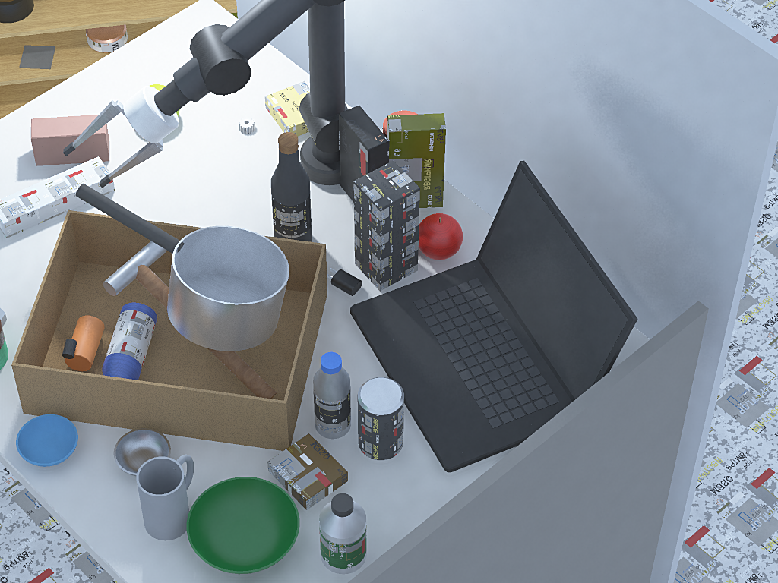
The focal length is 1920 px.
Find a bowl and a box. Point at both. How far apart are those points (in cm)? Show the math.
Bowl: at (140, 449), depth ≈ 279.2 cm
Box: at (386, 225), depth ≈ 287.3 cm
Gap across the image ≈ 48.6 cm
Depth gap = 287.3 - 279.2 = 8.1 cm
Straight-line distance = sqrt(gap across the image^2 + depth gap^2) = sqrt(48.6^2 + 8.1^2) = 49.3 cm
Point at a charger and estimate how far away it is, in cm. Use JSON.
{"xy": [345, 282], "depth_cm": 297.2}
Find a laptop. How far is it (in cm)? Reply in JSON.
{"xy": [500, 332], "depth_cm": 292.1}
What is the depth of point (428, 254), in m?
2.998
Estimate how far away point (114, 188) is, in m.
3.110
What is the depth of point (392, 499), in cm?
274.4
